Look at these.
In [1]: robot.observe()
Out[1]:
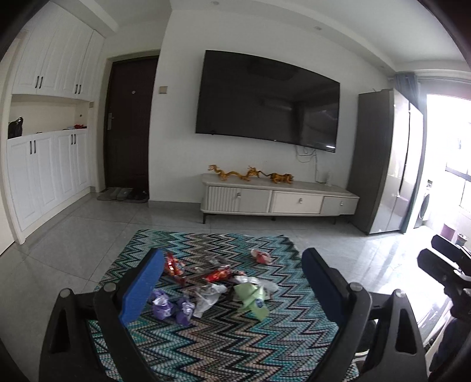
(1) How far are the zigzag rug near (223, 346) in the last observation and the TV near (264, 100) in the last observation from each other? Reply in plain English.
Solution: Approximately 183 cm.
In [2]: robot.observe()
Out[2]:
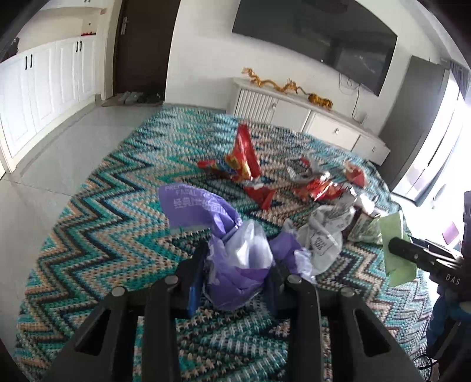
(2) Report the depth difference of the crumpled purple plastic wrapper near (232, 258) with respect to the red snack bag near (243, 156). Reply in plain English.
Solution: That's about -10 cm.
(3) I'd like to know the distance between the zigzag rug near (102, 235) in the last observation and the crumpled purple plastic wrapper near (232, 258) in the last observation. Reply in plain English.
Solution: Looks like 14 cm.
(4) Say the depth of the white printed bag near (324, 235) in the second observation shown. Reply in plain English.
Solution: Roughly 15 cm.
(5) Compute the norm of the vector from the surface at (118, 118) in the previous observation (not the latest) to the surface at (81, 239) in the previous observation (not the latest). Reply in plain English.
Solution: The distance is about 178 cm.
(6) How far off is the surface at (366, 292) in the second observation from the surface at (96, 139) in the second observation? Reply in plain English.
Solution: About 156 cm, straight-line.
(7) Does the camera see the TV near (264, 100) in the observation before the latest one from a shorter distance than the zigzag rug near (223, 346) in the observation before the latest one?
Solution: No
